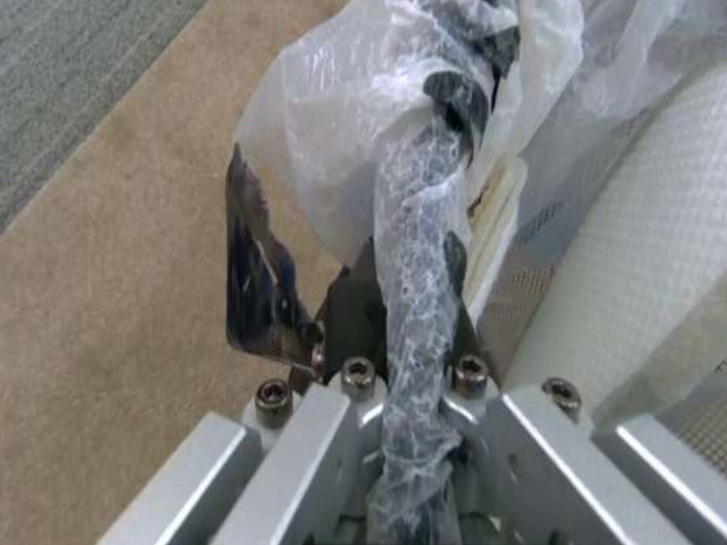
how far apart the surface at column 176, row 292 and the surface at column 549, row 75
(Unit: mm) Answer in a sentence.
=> Taking depth into account, the surface at column 176, row 292 and the surface at column 549, row 75 are 400 millimeters apart.
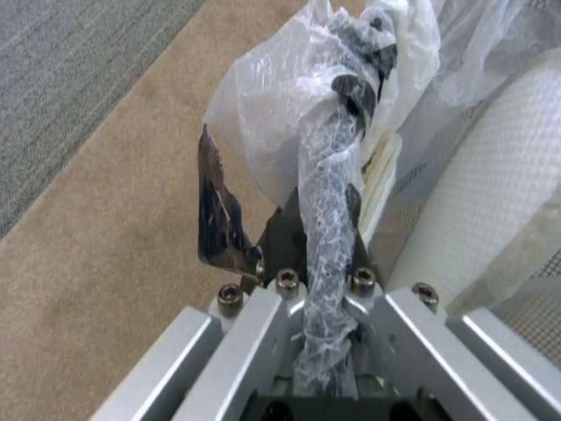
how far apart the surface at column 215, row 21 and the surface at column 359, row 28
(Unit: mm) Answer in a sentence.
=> Taking depth into account, the surface at column 215, row 21 and the surface at column 359, row 28 are 589 millimeters apart.
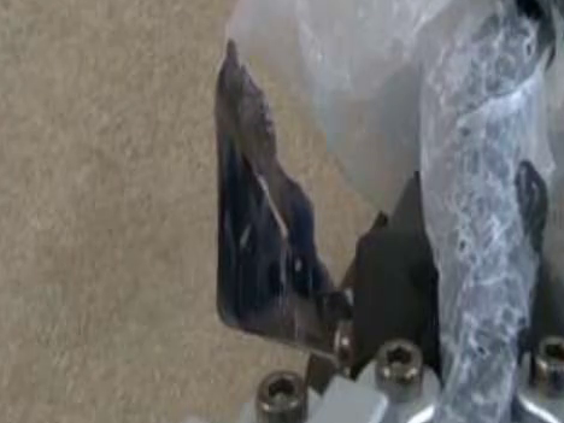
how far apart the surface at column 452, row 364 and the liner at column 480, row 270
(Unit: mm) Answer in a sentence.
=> Taking depth into account, the surface at column 452, row 364 and the liner at column 480, row 270 are 14 millimeters apart.
